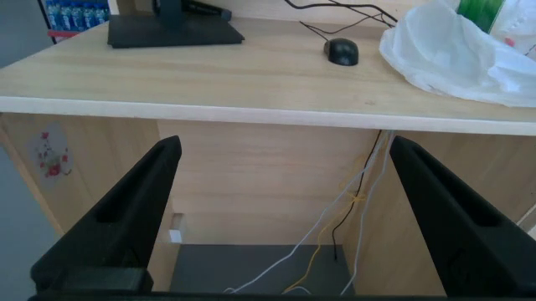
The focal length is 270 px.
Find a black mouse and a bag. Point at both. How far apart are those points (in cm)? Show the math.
Black mouse: at (341, 50), depth ~ 44.9 cm
Bag: at (447, 57), depth ~ 35.7 cm
Offset across the image ~ 12.5 cm
Depth offset = 44.9 - 35.7 = 9.2 cm
Distance = sqrt(offset across the image**2 + depth offset**2) = sqrt(12.5**2 + 9.2**2) = 15.5 cm
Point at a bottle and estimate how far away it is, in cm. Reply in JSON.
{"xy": [79, 23], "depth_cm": 156.2}
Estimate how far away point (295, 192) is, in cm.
105.5
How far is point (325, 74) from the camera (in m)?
0.409
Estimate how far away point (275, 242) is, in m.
1.266
